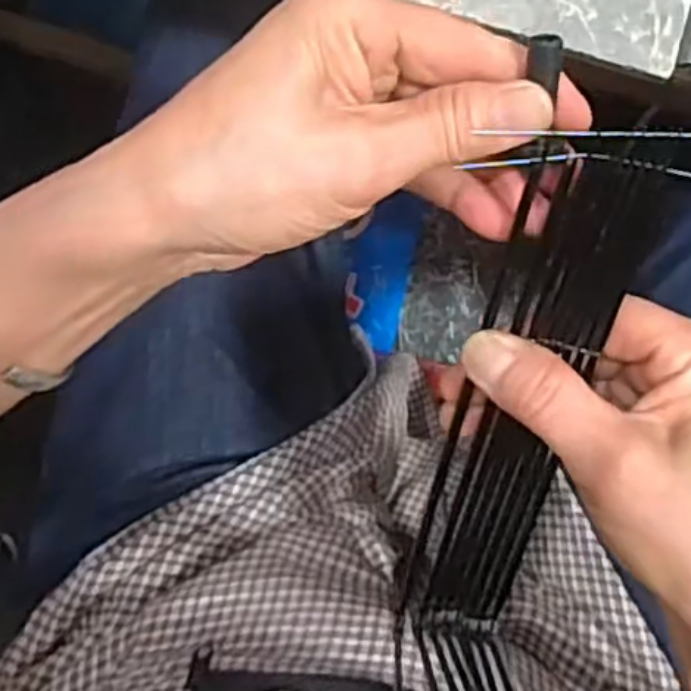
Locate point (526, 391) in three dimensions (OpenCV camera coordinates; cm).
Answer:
(5.7, 1.3, 27.5)

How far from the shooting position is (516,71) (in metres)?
0.24

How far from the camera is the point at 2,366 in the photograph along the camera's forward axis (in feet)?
0.88

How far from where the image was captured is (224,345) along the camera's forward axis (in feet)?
1.56

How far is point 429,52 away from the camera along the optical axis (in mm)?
235

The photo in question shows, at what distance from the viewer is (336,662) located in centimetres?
39.4

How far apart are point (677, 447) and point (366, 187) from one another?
12.8 cm

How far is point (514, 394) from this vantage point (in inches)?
10.92

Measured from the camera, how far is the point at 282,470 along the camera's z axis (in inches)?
19.14

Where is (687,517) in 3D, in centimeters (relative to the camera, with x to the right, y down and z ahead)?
(10.3, 5.0, 26.4)

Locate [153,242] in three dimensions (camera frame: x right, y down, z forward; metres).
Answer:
(-0.050, -0.029, 0.241)

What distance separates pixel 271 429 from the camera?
493 millimetres

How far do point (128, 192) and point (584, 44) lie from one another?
18.1cm

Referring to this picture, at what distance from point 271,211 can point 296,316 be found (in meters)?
0.26

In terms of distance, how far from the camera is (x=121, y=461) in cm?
47.6

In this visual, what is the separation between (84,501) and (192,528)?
5.7cm
